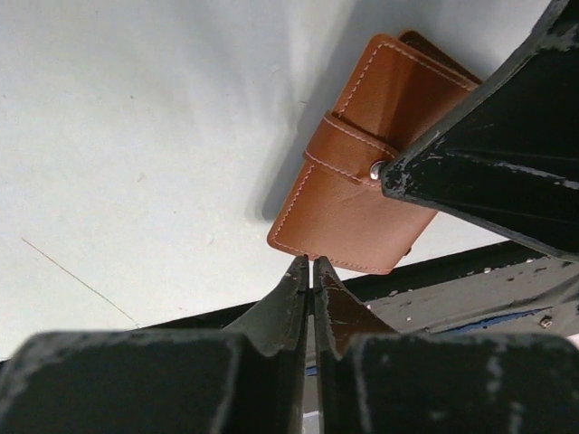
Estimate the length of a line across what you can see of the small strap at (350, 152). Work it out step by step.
Physical size ~ 2.0 cm
Opposite edges: (338, 174), (362, 132)
Size in the image = sqrt((362 - 338)**2 + (174 - 132)**2) = 48 px
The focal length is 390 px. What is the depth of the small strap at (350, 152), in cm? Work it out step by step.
Distance = focal length * physical size / size in the image = 390 * 2.0 / 48 = 16.2 cm
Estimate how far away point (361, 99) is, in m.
0.148
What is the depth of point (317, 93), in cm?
15.7
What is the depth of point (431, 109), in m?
0.156
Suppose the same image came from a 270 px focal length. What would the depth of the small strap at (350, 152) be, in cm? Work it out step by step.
Distance = focal length * physical size / size in the image = 270 * 2.0 / 48 = 11.2 cm
